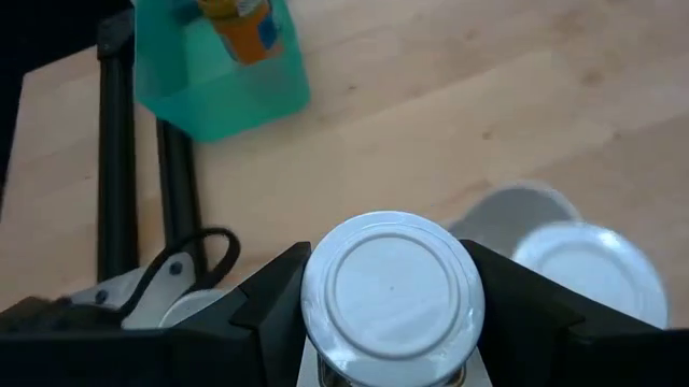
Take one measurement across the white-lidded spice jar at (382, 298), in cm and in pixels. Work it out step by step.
Physical size ≈ 4.2 cm
Edge pixels: (301, 298), (483, 298)
Size in pixels = 483 - 301 = 182 px
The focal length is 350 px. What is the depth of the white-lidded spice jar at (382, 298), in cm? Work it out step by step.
Depth = focal length · physical size / size in pixels = 350 · 4.2 / 182 = 8.1 cm
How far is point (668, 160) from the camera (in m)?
0.231
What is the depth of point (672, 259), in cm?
20.9
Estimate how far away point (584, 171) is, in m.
0.238
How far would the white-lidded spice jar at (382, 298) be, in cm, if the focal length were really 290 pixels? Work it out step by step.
Depth = focal length · physical size / size in pixels = 290 · 4.2 / 182 = 6.7 cm
